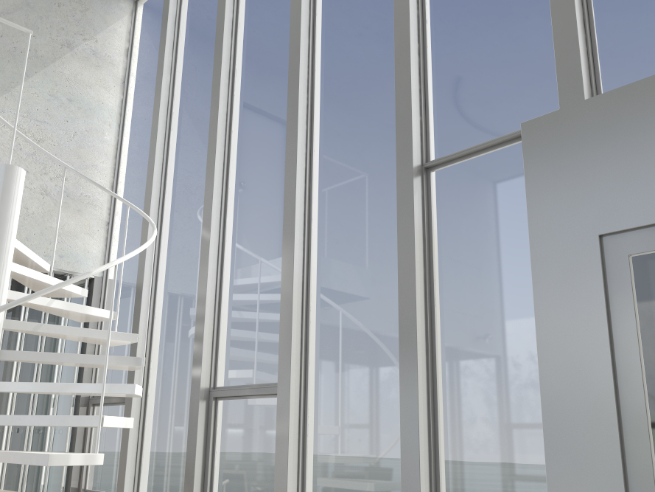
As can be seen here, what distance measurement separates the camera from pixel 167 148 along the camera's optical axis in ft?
18.5

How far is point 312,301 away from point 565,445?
5.78 feet

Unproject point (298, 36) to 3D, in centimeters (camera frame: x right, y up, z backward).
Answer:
(-19, 140, -440)

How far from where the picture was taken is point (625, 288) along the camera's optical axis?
2.53 metres

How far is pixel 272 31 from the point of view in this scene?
15.9 ft

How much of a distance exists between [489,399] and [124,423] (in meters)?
2.10

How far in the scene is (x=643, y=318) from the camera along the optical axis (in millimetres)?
2469

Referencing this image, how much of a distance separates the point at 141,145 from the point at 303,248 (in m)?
2.75

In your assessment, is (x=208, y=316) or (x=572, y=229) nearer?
(x=572, y=229)

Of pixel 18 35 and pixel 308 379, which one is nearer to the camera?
pixel 308 379

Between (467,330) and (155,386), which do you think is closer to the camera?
(467,330)

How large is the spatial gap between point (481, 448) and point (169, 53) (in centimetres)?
449

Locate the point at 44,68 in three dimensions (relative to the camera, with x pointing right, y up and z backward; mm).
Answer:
(-2603, 1633, -5975)

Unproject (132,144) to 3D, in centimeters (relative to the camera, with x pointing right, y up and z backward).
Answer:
(-185, 97, -619)

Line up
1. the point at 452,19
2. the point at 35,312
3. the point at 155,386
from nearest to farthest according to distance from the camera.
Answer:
the point at 452,19
the point at 155,386
the point at 35,312

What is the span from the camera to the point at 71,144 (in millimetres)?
6017

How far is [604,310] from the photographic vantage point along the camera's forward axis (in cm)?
254

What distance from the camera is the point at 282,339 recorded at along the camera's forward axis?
386 cm

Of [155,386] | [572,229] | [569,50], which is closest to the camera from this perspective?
[572,229]

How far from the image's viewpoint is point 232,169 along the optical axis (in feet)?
15.9

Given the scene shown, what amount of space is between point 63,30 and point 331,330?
4.33m

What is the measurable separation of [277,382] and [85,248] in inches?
111

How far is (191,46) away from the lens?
5752mm
